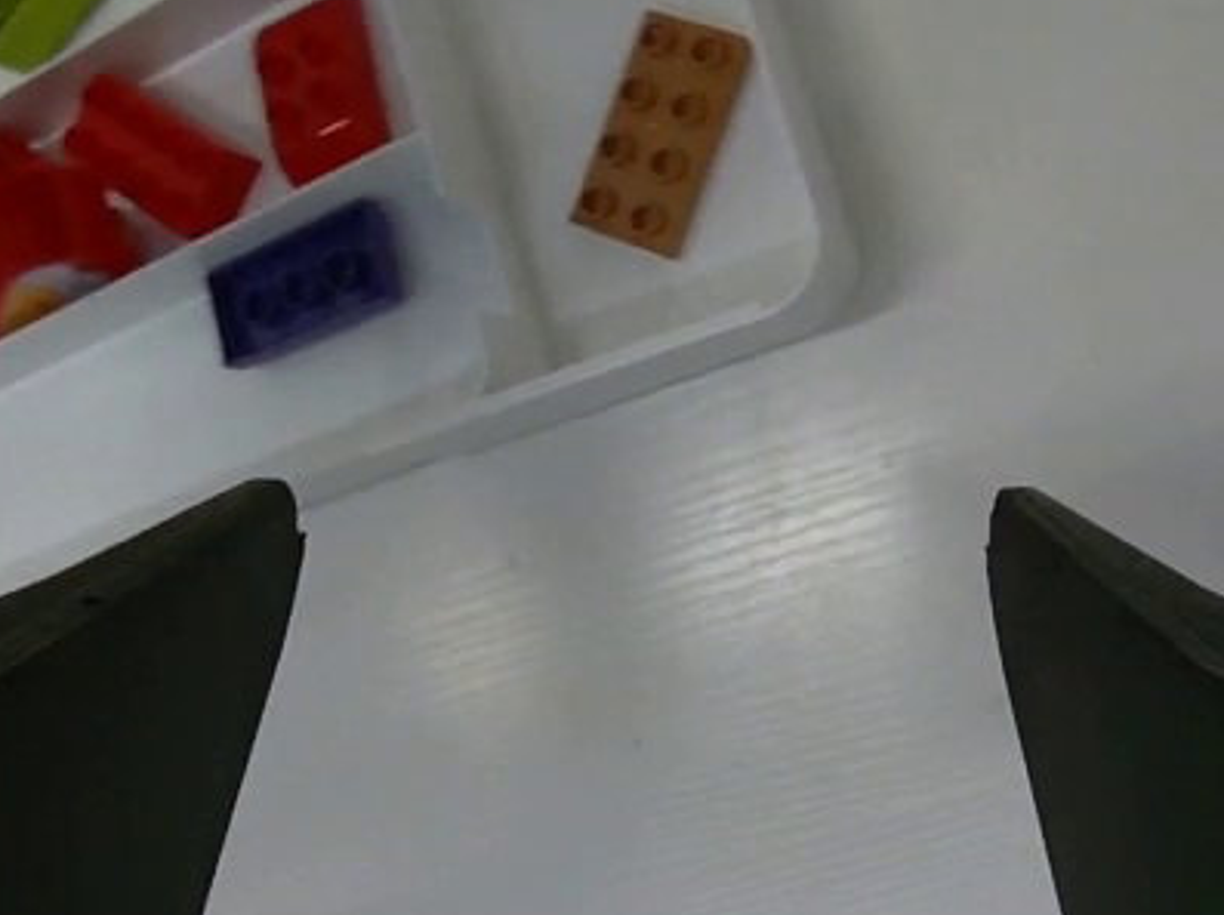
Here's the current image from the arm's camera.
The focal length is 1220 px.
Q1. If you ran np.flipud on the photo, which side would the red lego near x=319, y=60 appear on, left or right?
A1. left

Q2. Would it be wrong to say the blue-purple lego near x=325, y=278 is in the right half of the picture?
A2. yes

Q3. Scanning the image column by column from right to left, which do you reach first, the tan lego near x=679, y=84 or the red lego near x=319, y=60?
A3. the tan lego

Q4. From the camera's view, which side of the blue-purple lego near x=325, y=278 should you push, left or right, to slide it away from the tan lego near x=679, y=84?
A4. right

